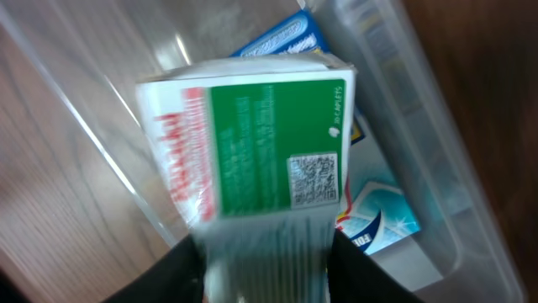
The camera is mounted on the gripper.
<question>Quick one: lateral offset from the jaws to the container located at (96, 43)? Roughly is fine.</question>
<answer>Left 13 cm.</answer>
<question>I want to know how far the container located at (96, 43) is from the camera. Roughly is fine.</question>
<answer>20 cm.</answer>
<question>Fingertips: closer than 2 cm to the packet located at (247, 117)? Reply YES or NO.</question>
<answer>NO.</answer>
<question>To point my fingers straight at the container located at (96, 43), up or down in my image?</question>
<answer>Up.</answer>
